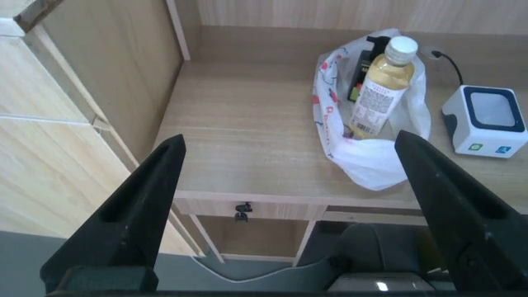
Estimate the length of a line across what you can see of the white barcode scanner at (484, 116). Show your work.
True span ≈ 12.2 cm
Opposite edges: (482, 156), (487, 86)
Span in pixels = √((487 - 482)² + (156 - 86)²) = 70 px
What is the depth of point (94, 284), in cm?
6.3
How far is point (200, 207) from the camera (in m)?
0.521
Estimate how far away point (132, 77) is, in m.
0.440
